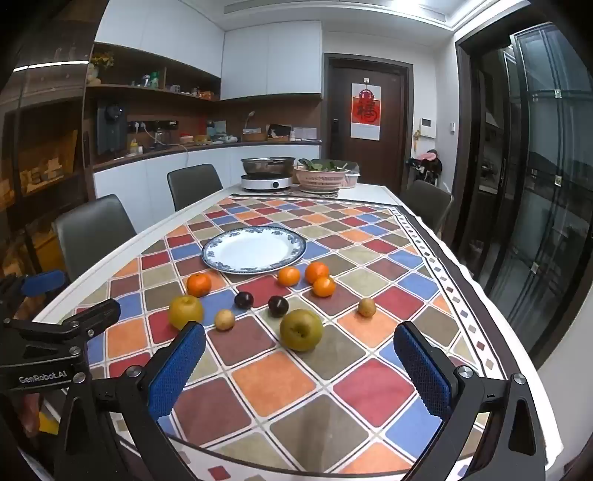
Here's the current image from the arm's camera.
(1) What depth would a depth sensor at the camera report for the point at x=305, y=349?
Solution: 0.8 ft
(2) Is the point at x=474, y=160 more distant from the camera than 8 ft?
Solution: nope
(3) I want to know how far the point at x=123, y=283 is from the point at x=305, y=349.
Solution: 1.2 ft
